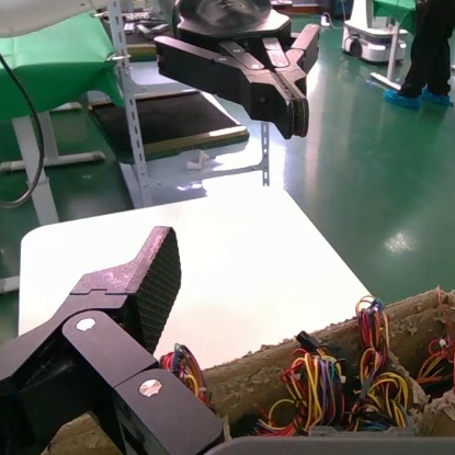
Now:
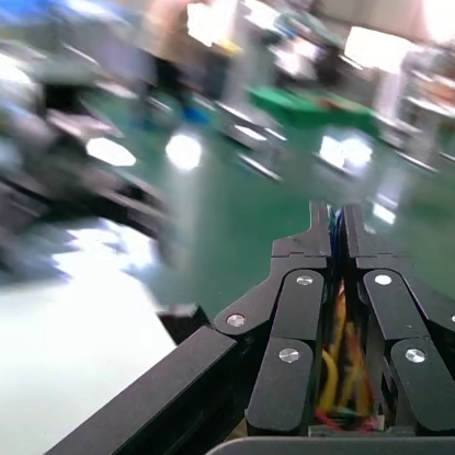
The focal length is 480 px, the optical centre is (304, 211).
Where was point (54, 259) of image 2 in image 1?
[204, 184]
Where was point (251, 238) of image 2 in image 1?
[383, 155]
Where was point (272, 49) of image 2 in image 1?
out of view
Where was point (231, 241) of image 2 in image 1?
[363, 159]
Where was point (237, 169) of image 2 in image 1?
[360, 86]
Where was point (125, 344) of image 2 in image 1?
[281, 253]
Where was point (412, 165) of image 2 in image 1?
out of view
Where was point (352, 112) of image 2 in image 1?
out of view
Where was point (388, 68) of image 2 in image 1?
out of view
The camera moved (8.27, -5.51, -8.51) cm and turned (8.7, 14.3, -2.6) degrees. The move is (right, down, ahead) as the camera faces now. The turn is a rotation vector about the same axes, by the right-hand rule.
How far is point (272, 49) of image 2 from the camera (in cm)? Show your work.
Match in image 1: out of view, so can't triangulate
Estimated depth ~ 537.6 cm
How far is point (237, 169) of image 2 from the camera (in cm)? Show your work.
Match in image 1: (360, 86)
Lens distortion: small
With the camera's turn undone = (360, 86) rotated by (-8.7, -14.3, 2.6) degrees = (243, 162)
Disparity in y = 162 - 169 = -7 px, too small to triangulate
Estimated depth ~ 422.4 cm
